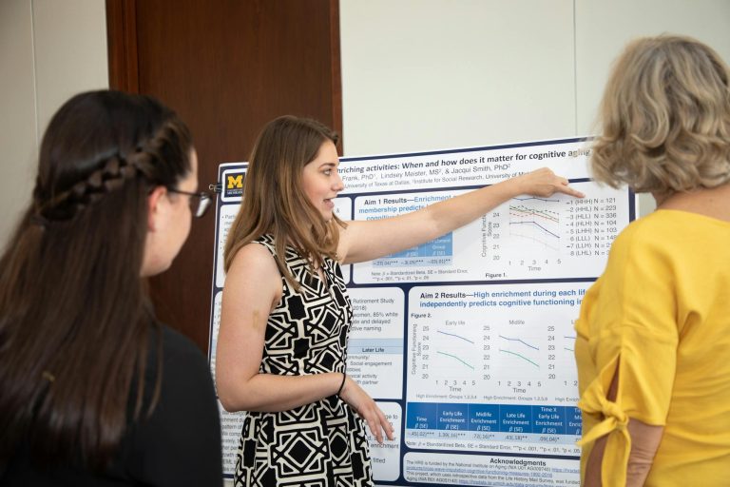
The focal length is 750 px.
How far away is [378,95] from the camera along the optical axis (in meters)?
3.09

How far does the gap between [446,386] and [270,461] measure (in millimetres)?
588

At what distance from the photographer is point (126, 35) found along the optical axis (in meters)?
3.77

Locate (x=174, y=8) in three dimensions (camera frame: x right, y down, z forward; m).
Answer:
(-0.93, -1.15, 3.68)

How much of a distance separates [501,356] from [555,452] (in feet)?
0.95

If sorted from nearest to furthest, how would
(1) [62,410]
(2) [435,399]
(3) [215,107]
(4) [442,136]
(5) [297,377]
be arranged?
1. (1) [62,410]
2. (5) [297,377]
3. (2) [435,399]
4. (4) [442,136]
5. (3) [215,107]

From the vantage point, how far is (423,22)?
301cm

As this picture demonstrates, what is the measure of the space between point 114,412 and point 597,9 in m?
2.43

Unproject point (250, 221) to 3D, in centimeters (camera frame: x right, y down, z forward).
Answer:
(-29, -6, 188)

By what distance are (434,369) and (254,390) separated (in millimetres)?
637

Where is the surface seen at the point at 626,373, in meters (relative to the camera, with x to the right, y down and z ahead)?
(0.40, 0.20, 1.14)

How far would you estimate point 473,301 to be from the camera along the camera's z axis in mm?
2158

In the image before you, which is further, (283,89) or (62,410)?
(283,89)

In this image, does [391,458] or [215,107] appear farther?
[215,107]

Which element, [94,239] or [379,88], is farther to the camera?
[379,88]

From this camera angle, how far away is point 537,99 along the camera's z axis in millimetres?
2828

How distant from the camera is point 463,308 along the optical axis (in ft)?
7.11

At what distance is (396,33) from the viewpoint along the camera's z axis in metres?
3.06

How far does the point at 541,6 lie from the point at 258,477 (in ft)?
6.55

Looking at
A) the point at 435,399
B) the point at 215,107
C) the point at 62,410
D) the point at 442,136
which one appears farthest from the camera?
the point at 215,107

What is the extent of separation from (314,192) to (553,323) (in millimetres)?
751

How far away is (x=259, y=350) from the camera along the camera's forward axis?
173 centimetres

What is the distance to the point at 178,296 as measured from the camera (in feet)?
12.2
